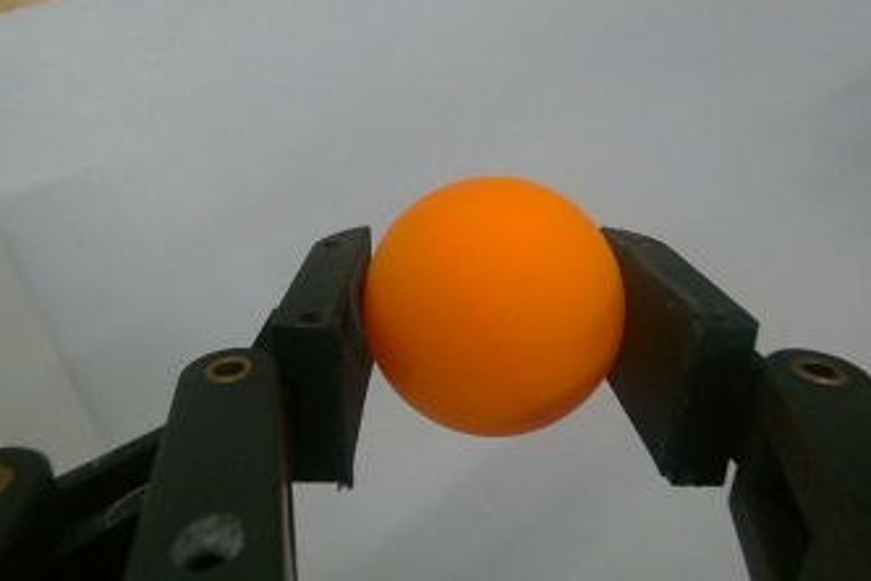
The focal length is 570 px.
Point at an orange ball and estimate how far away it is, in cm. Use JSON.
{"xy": [493, 283], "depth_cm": 8.2}
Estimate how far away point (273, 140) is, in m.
0.264
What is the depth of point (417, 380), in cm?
8.7
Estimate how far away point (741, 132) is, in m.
0.294
